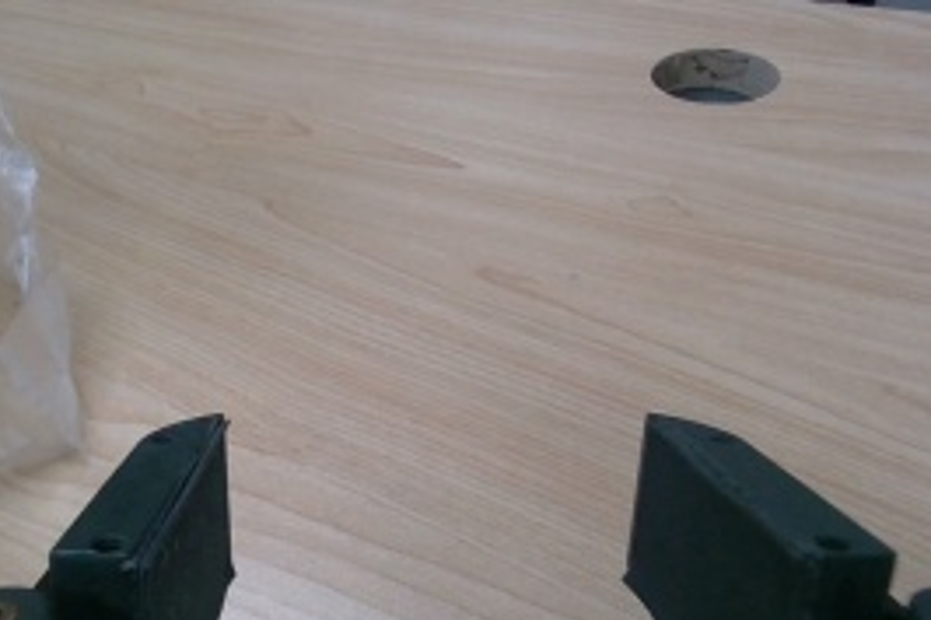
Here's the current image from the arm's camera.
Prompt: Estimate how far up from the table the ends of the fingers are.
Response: approximately 67 millimeters

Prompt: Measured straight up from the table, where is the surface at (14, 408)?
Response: approximately 20 millimeters

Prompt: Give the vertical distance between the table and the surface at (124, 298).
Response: approximately 0 millimeters

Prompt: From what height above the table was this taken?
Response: approximately 157 millimeters

